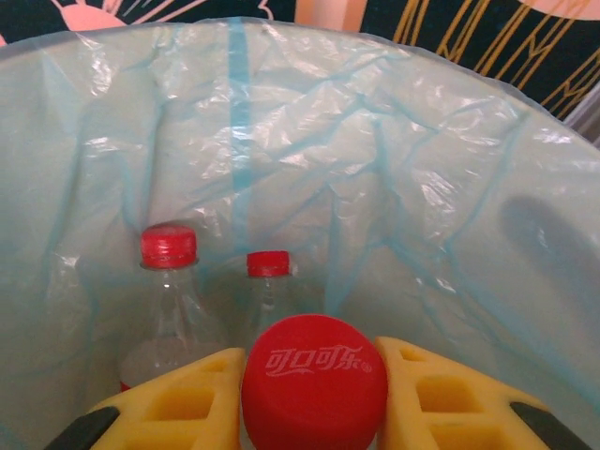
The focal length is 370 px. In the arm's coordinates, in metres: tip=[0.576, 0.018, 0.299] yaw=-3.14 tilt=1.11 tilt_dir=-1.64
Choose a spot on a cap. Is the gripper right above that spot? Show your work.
Cap: at (315, 377)
Spot straight below the gripper: (307, 365)
Error right in the picture ~ -0.001 m
Error up in the picture ~ -0.008 m
Picture right, in the arm's axes = (cos(yaw), sin(yaw)) = (cos(-3.14), sin(-3.14)) = (-1.000, -0.002)
Picture up, in the arm's axes = (-sin(yaw), cos(yaw)) = (0.002, -1.000)
Move = error right * picture right + error up * picture up = -0.001 * (-1.000, -0.002) + (-0.008) * (0.002, -1.000) = (0.001, 0.008) m
Target = tip + move = (0.576, 0.018) + (0.001, 0.008) = (0.577, 0.026) m
Distance to move = sqrt(0.001**2 + 0.008**2) = 0.008 m
Lined up (within 0.02 m)? 0.008 < 0.02, so yes
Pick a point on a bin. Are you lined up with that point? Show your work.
Bin: at (432, 202)
Spot straight below the gripper: (307, 365)
Error right in the picture ~ 0.061 m
Error up in the picture ~ 0.081 m
Picture right, in the arm's axes = (cos(yaw), sin(yaw)) = (cos(-3.14), sin(-3.14)) = (-1.000, -0.002)
Picture up, in the arm's axes = (-sin(yaw), cos(yaw)) = (0.002, -1.000)
Move = error right * picture right + error up * picture up = 0.061 * (-1.000, -0.002) + 0.081 * (0.002, -1.000) = (-0.061, -0.081) m
Target = tip + move = (0.576, 0.018) + (-0.061, -0.081) = (0.515, -0.063) m
Distance to move = sqrt((-0.061)**2 + (-0.081)**2) = 0.101 m
Lined up (within 0.02 m)? 0.101 >= 0.02, so no
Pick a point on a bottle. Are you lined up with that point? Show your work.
Bottle: at (173, 333)
Spot straight below the gripper: (307, 365)
Error right in the picture ~ -0.057 m
Error up in the picture ~ 0.045 m
Picture right, in the arm's axes = (cos(yaw), sin(yaw)) = (cos(-3.14), sin(-3.14)) = (-1.000, -0.002)
Picture up, in the arm's axes = (-sin(yaw), cos(yaw)) = (0.002, -1.000)
Move = error right * picture right + error up * picture up = -0.057 * (-1.000, -0.002) + 0.045 * (0.002, -1.000) = (0.057, -0.045) m
Target = tip + move = (0.576, 0.018) + (0.057, -0.045) = (0.633, -0.027) m
Distance to move = sqrt(0.057**2 + (-0.045)**2) = 0.073 m
Lined up (within 0.02 m)? 0.073 >= 0.02, so no
